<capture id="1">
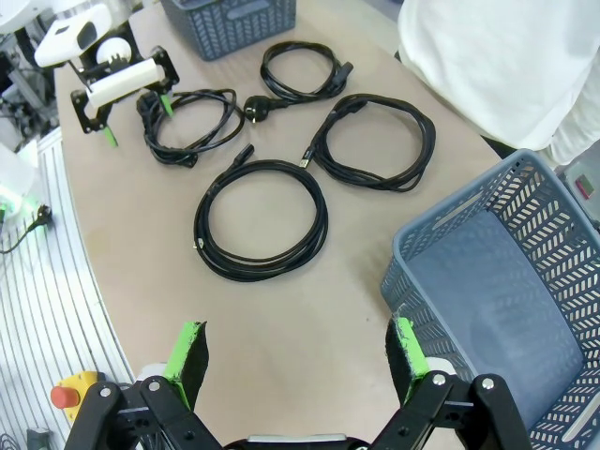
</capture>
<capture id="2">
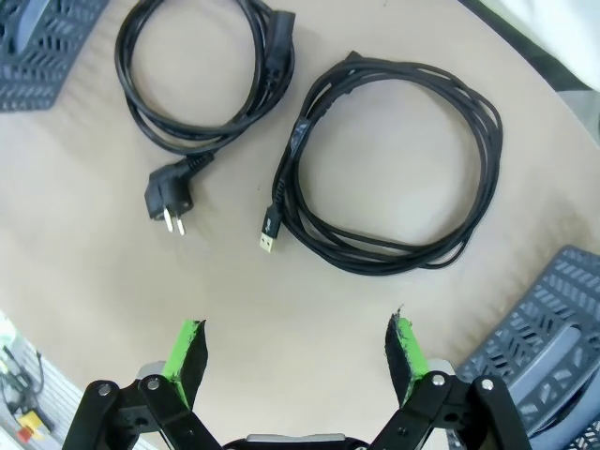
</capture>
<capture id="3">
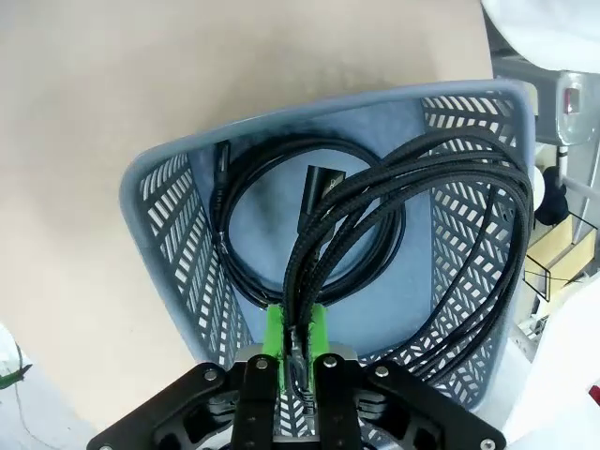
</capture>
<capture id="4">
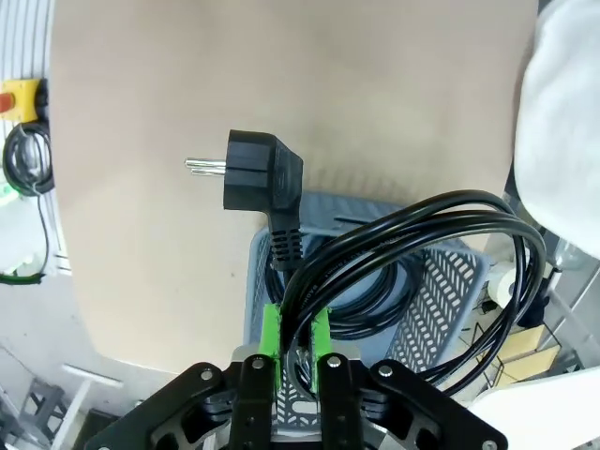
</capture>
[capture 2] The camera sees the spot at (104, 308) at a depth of 31 cm.
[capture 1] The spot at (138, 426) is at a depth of 8 cm.
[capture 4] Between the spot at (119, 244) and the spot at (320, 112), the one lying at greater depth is the spot at (119, 244).
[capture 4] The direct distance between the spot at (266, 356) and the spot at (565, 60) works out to 40 cm.
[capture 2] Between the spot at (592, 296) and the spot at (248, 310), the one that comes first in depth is the spot at (592, 296).
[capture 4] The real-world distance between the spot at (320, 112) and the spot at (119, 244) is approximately 31 cm.
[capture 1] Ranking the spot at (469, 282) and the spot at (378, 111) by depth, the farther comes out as the spot at (378, 111).
